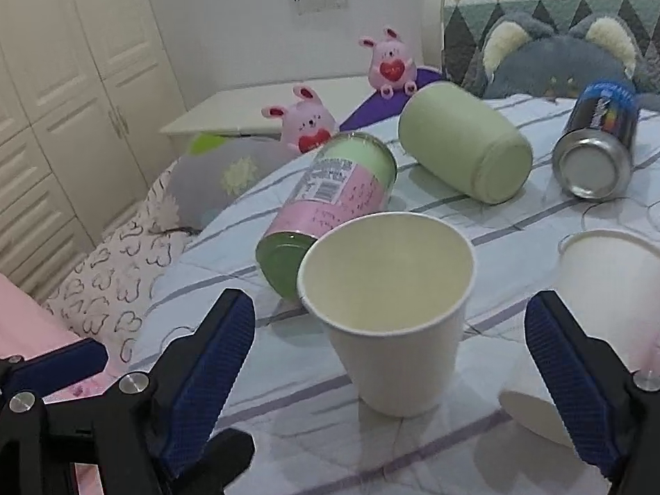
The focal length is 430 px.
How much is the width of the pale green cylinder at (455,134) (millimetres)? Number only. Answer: 70
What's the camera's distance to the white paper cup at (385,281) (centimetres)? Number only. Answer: 20.3
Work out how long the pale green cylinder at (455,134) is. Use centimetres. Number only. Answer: 12.0
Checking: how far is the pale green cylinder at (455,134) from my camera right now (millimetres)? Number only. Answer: 329
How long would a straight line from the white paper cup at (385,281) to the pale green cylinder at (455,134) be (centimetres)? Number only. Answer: 16.2
